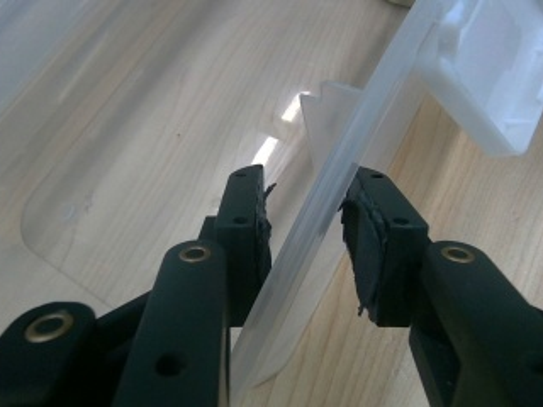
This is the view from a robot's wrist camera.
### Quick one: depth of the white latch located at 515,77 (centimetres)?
12.0 centimetres.

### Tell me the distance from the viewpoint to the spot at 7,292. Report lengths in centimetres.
19.8 centimetres.

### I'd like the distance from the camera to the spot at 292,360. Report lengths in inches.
6.2 inches.

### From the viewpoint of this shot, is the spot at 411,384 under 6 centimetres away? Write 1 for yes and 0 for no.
0

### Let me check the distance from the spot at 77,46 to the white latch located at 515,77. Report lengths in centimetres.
27.0 centimetres.

